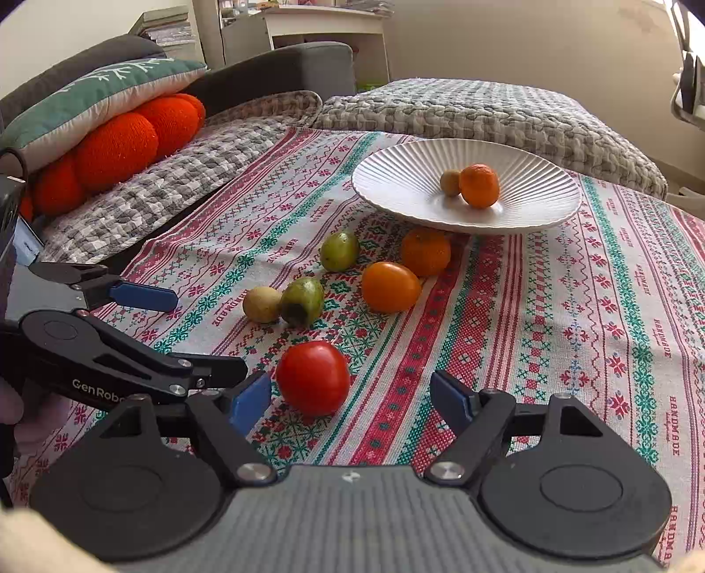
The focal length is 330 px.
Roughly how much farther back than the patterned cloth seen at (573, 308) is the small brown fruit seen at (450, 182) (centimeters)? Number only.
11.2
The spot at (139, 85) is how far from the camera (centimeters)? Number only.
34.0
Let me know how far beyond the plate seen at (397, 176) the spot at (162, 191) sits along the viewing direction. Give it in centimeters. Number only.
5.4
what is distance between the plate seen at (397, 176) and the small brown fruit seen at (450, 182)
Give it in centimeters. Number only.
5.4
Report the depth value at the spot at (270, 243). Give it in centimeters. Number only.
28.7
Report the point-to-point distance between the spot at (342, 160) and the patterned cloth seen at (573, 308). Give it in centimeters. Number only.
32.7
I'd like the distance from the camera to the spot at (513, 221). Give it in centimeters. Number only.
24.8
Need depth of the spot at (342, 160) from the camera. Give it in centimeters. Number only.
40.0
